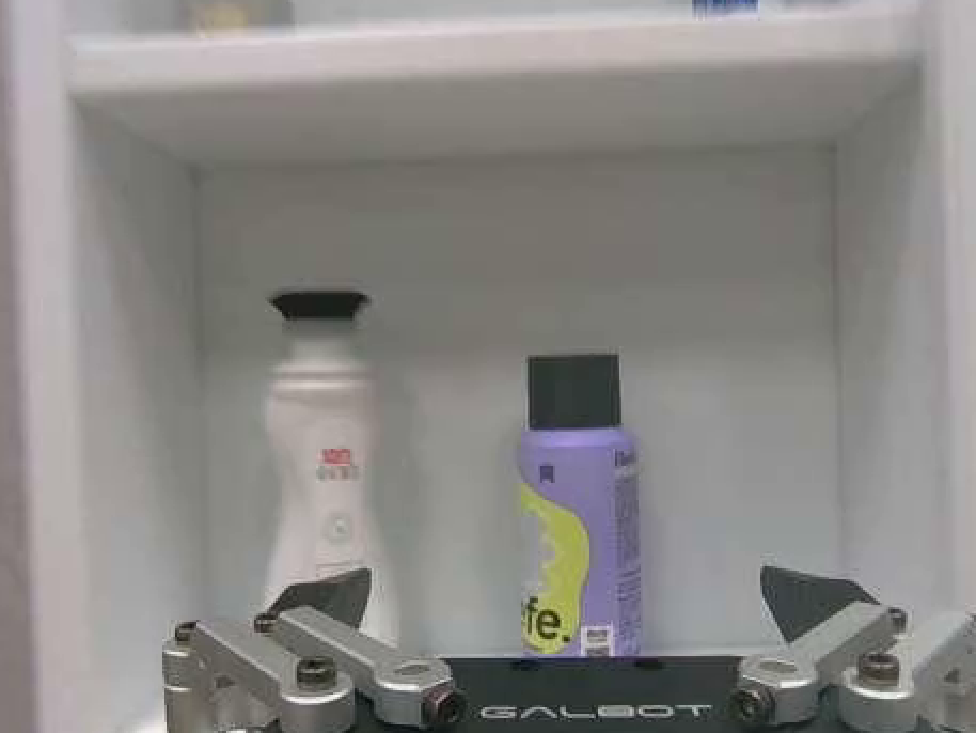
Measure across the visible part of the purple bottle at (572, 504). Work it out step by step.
Real size ≈ 4.5 cm
Opposite edges: (521, 506), (638, 503)
Size in pixels = √((638 - 521)² + (506 - 503)²) = 117 px
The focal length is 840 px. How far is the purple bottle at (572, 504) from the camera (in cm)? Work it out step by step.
Depth = focal length × real size / size in pixels = 840 × 4.5 / 117 = 32.3 cm
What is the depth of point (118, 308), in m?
0.29
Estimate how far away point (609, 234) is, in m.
0.36
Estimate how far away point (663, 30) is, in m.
0.26
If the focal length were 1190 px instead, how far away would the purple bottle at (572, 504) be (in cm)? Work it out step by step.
Depth = focal length × real size / size in pixels = 1190 × 4.5 / 117 = 45.8 cm
